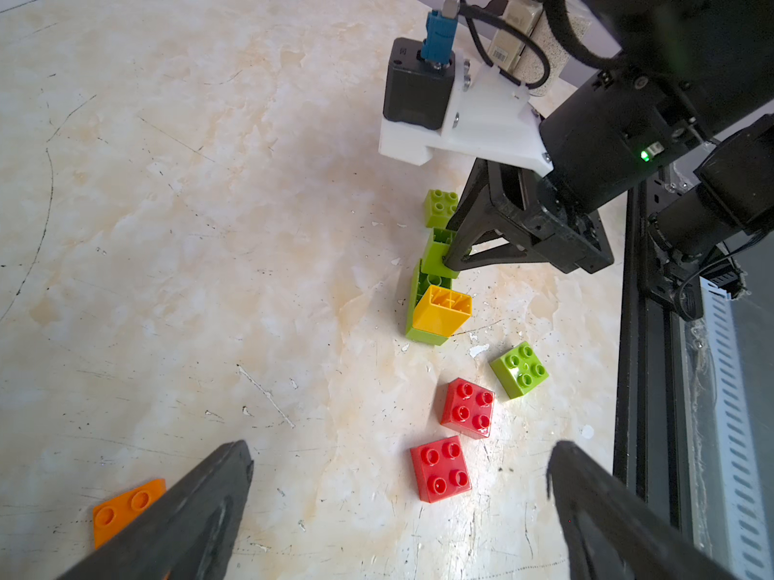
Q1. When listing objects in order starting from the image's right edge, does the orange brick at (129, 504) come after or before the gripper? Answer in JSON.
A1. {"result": "after"}

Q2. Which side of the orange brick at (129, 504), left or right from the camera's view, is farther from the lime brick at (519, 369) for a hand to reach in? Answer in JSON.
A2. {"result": "left"}

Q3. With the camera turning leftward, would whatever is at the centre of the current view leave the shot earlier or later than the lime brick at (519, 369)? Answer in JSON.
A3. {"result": "later"}

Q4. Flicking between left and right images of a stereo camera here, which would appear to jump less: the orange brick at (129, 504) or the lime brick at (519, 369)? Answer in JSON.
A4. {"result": "the lime brick"}

